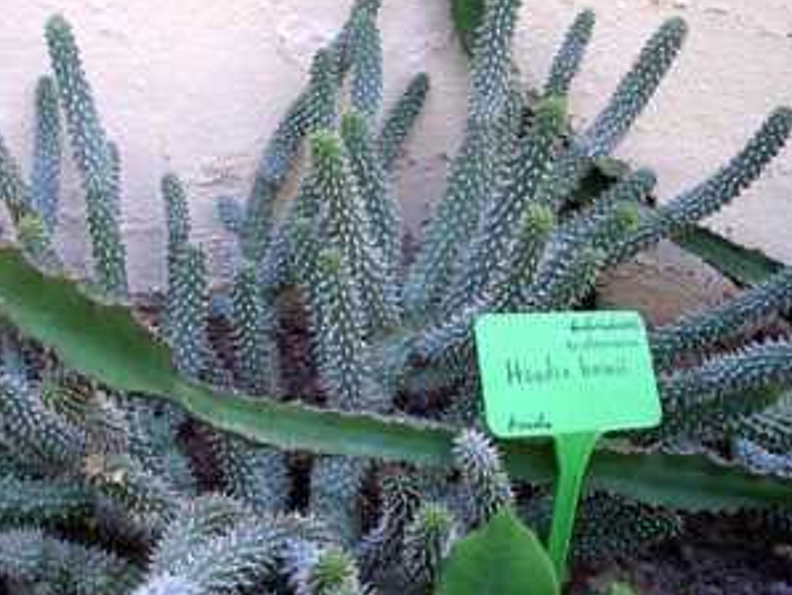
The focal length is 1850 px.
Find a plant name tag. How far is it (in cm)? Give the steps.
Location: (567, 373)
Edges: (482, 367), (652, 378)
Size in the image = √((652 - 482)² + (378 - 367)²) = 170 px
Real size ≈ 10.0 cm
Depth = focal length · real size / size in the image = 1850 · 10.0 / 170 = 108.8 cm
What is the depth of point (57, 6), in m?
1.342
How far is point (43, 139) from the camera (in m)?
1.342
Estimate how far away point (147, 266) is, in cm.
144.1
